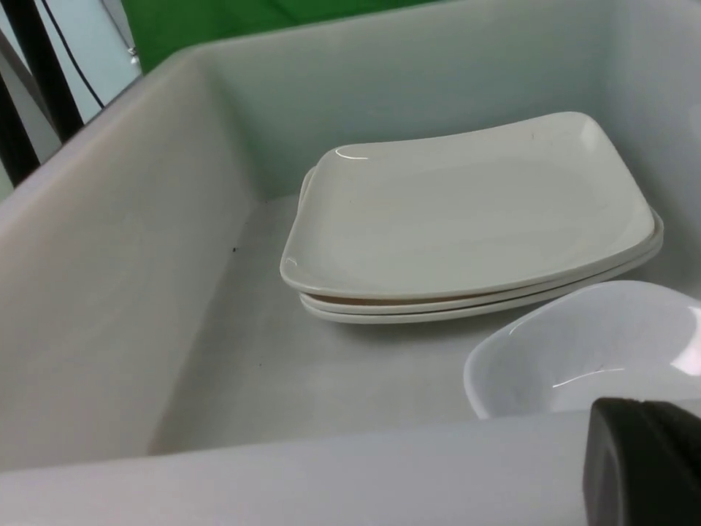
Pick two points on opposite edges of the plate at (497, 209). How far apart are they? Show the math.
Physical size ≈ 23.8 cm
Edges: (288, 239), (636, 186)
Size in pixels = sqrt((636 - 288)^2 + (239 - 186)^2) = 352 px
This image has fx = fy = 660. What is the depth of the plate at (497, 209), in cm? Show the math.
Depth = focal length * physical size / size in pixels = 660 * 23.8 / 352 = 44.6 cm
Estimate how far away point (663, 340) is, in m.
0.31
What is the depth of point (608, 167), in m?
0.48
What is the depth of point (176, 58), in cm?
52.3
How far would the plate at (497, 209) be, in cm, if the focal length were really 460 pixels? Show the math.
Depth = focal length * physical size / size in pixels = 460 * 23.8 / 352 = 31.1 cm
